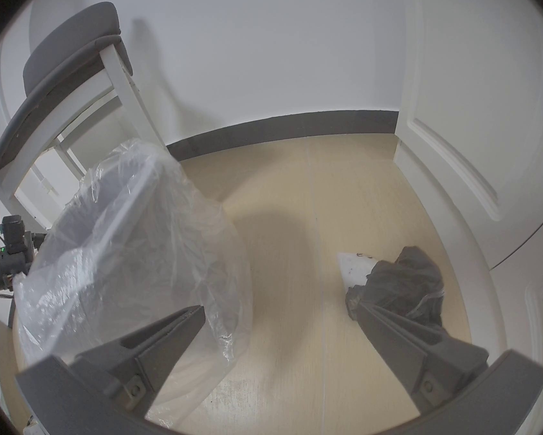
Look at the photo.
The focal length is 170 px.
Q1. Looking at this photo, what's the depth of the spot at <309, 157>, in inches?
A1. 19.9 inches.

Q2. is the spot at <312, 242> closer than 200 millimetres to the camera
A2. No.

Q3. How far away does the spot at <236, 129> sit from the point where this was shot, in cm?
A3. 61.2 centimetres.

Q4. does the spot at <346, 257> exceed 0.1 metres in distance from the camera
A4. Yes.

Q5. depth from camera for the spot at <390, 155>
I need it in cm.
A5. 44.5 centimetres.

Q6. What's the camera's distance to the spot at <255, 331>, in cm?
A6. 22.7 centimetres.

